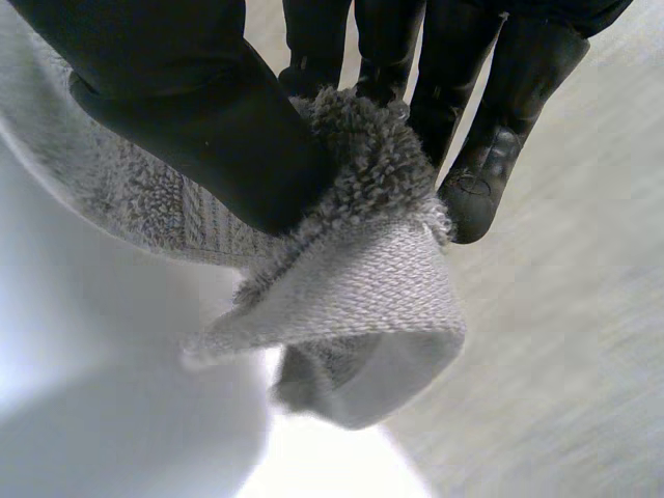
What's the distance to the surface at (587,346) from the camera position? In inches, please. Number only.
20.3
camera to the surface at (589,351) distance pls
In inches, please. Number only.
20.3
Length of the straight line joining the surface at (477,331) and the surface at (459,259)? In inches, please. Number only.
3.9
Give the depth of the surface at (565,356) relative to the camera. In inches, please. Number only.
20.6
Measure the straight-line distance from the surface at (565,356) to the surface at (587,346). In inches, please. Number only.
1.1
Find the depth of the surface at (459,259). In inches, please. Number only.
21.6
